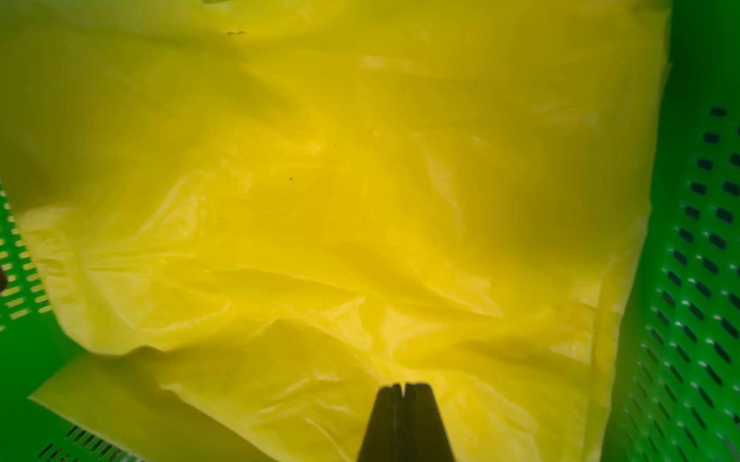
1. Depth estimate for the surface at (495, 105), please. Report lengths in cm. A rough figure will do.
around 11 centimetres
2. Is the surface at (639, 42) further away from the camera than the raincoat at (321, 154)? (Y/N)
N
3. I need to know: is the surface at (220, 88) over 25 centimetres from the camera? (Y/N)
N
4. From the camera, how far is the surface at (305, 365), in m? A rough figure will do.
around 0.17 metres
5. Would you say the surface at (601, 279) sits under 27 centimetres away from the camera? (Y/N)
Y
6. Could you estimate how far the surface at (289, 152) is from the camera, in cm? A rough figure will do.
around 15 centimetres
